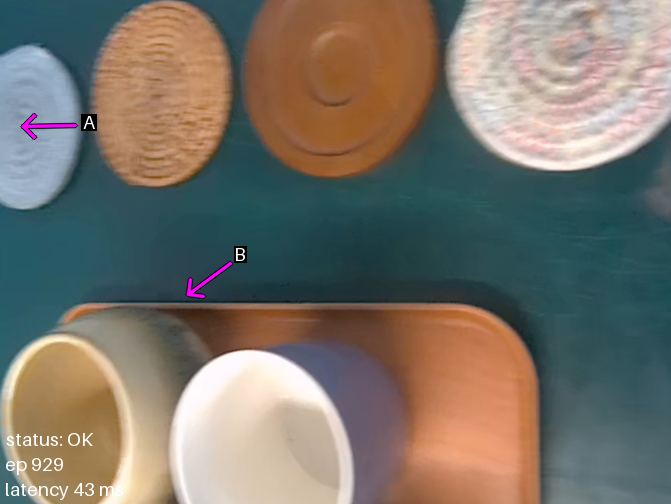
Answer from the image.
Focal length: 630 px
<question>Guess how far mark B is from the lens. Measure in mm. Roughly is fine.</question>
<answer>382 mm</answer>
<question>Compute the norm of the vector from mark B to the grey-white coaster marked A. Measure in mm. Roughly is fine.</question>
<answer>176 mm</answer>
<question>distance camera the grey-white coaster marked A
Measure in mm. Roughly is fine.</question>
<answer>439 mm</answer>
